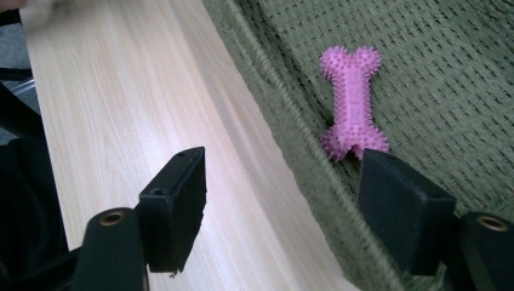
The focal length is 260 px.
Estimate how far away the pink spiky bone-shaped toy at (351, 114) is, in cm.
26.0
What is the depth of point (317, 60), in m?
0.293
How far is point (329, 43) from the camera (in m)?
0.298
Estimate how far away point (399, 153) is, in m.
0.251
